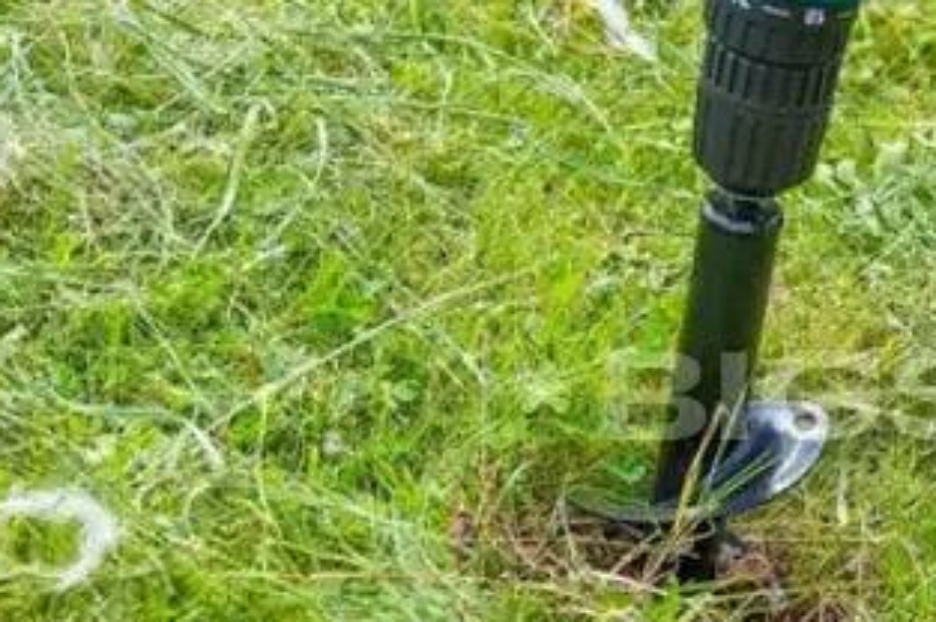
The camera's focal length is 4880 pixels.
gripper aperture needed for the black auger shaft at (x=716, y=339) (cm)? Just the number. 2.4
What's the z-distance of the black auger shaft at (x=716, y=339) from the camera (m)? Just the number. 1.452
